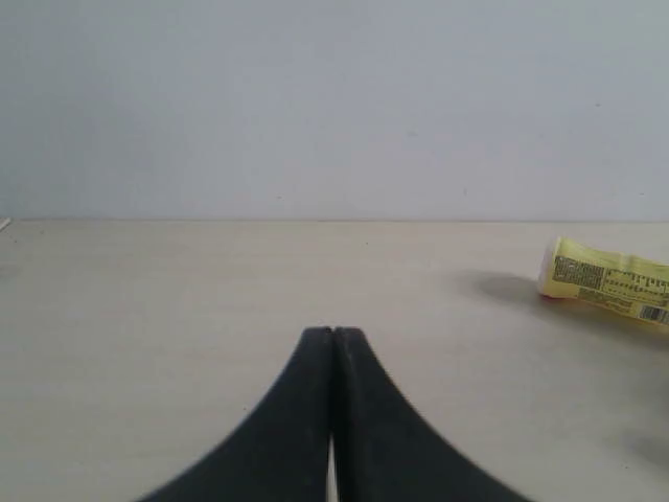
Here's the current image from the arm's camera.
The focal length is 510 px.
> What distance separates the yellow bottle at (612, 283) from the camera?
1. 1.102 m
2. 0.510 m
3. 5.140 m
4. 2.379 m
2
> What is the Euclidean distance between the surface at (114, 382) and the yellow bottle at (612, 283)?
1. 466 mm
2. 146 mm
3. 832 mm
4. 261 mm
1
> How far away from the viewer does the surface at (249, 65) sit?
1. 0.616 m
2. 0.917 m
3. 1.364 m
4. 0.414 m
1
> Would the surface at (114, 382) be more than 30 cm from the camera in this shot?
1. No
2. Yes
2
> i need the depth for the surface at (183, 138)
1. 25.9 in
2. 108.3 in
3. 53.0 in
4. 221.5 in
1
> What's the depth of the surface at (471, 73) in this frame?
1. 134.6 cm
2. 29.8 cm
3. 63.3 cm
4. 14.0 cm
3
